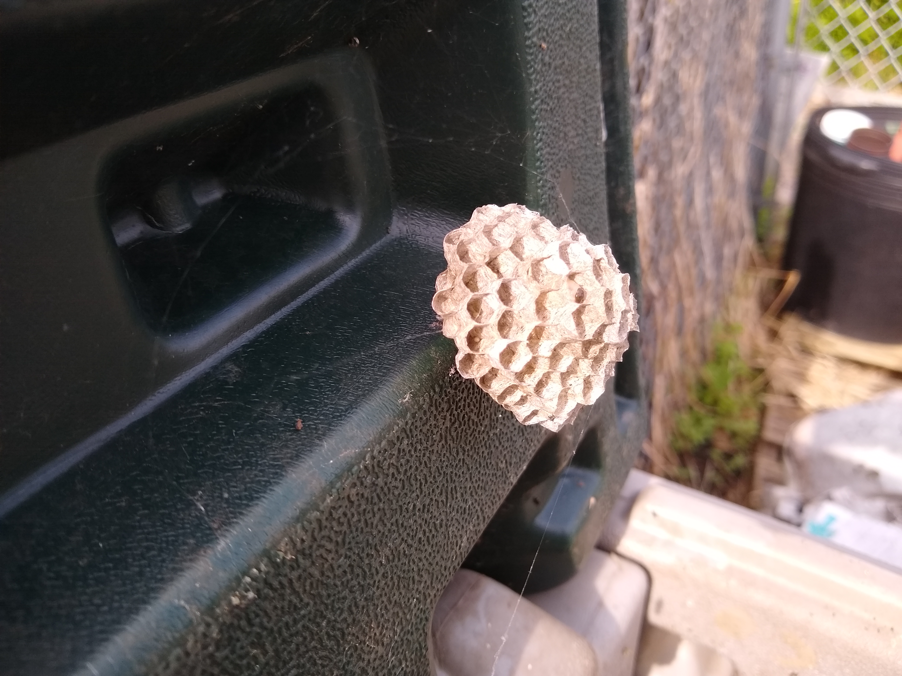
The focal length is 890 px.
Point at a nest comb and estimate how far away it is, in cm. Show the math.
Location: (533, 313)
Opposite edges: (475, 210), (587, 405)
Size in pixels = √((587 − 475)² + (405 − 210)²) = 225 px
Real size ≈ 5.0 cm
Distance = focal length × real size / size in pixels = 890 × 5.0 / 225 = 19.8 cm
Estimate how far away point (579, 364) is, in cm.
19.9
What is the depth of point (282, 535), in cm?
18.4
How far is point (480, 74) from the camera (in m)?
0.220
